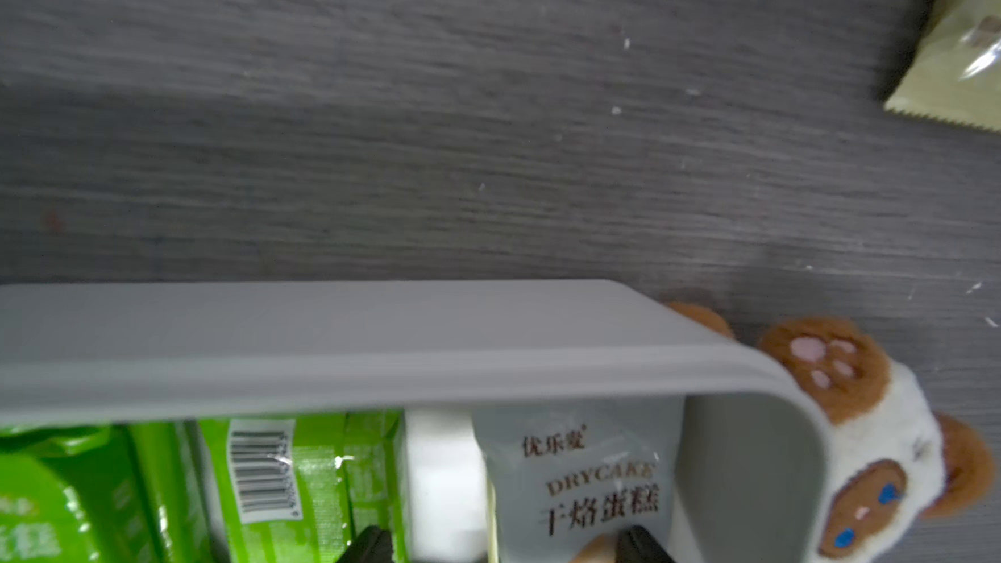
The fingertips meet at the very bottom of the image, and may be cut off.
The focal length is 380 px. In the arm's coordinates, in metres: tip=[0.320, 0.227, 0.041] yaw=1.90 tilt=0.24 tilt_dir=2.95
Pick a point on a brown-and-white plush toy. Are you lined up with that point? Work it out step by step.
Brown-and-white plush toy: pixel (872, 453)
Where the gripper would land: (519, 543)
Error right in the picture ≈ 0.089 m
Error up in the picture ≈ 0.020 m
Picture right, in the arm's axes = (cos(yaw), sin(yaw)) = (cos(1.90), sin(1.90)) = (-0.323, 0.946)
Picture up, in the arm's axes = (-sin(yaw), cos(yaw)) = (-0.946, -0.323)
Move = error right × picture right + error up × picture up = 0.089 × (-0.323, 0.946) + 0.020 × (-0.946, -0.323) = (-0.048, 0.078) m
Target = tip + move = (0.320, 0.227) + (-0.048, 0.078) = (0.272, 0.305) m
Distance to move = √((-0.048)² + 0.078²) = 0.092 m
Lined up (within 0.02 m)? 0.092 ≥ 0.02, so no
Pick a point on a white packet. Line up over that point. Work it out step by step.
White packet: pixel (582, 503)
Where the gripper would land: (519, 543)
Error right in the picture ≈ 0.013 m
Error up in the picture ≈ 0.014 m
Picture right, in the arm's axes = (cos(yaw), sin(yaw)) = (cos(1.90), sin(1.90)) = (-0.323, 0.946)
Picture up, in the arm's axes = (-sin(yaw), cos(yaw)) = (-0.946, -0.323)
Move = error right × picture right + error up × picture up = 0.013 × (-0.323, 0.946) + 0.014 × (-0.946, -0.323) = (-0.017, 0.008) m
Target = tip + move = (0.320, 0.227) + (-0.017, 0.008) = (0.303, 0.235) m
Distance to move = √((-0.017)² + 0.008²) = 0.019 m
Lined up to begin with (within 0.02 m)? 0.019 < 0.02, so yes
